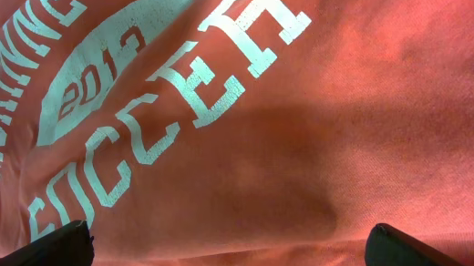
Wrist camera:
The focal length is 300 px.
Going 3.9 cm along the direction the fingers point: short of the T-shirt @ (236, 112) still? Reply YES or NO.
YES
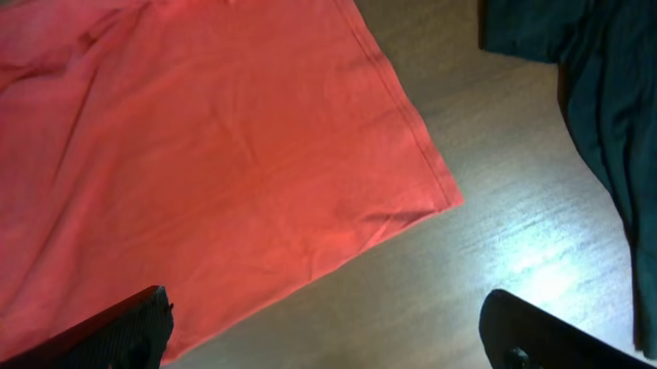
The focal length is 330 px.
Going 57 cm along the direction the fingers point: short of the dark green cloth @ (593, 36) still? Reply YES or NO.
NO
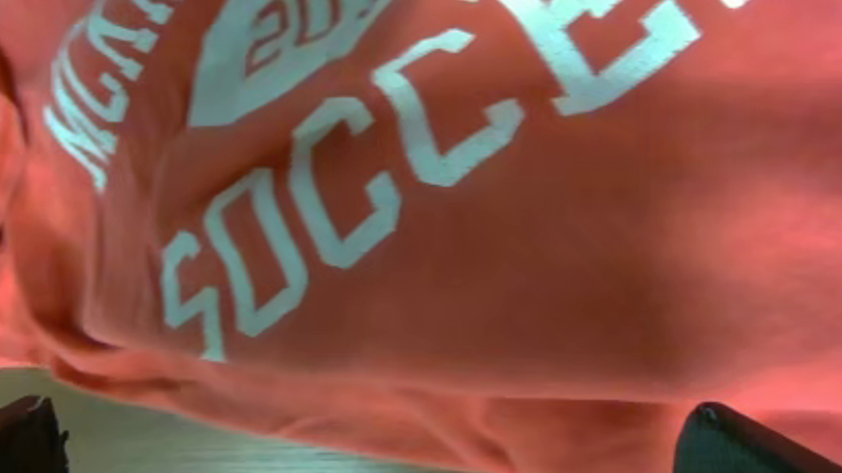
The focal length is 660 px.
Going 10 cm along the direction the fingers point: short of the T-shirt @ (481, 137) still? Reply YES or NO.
NO
